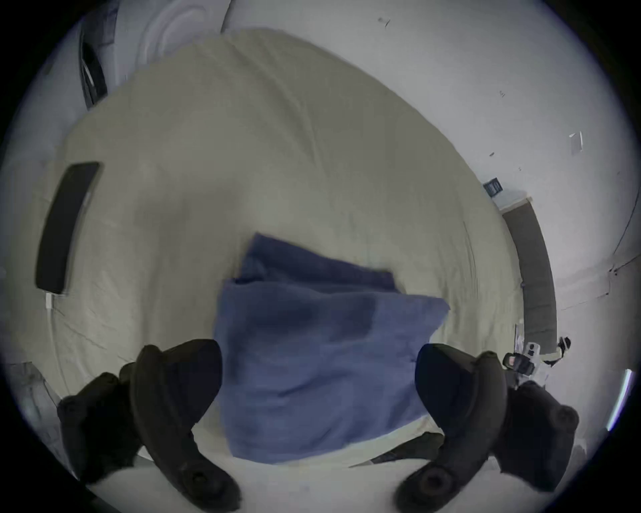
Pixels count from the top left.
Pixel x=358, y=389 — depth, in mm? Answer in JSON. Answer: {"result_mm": 184}
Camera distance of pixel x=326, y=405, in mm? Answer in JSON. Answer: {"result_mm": 162}
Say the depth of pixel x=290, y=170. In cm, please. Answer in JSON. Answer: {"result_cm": 21}
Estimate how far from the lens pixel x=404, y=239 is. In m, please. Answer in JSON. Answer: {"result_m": 0.27}
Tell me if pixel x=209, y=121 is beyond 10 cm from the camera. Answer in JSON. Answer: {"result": true}
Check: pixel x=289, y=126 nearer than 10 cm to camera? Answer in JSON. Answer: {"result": false}
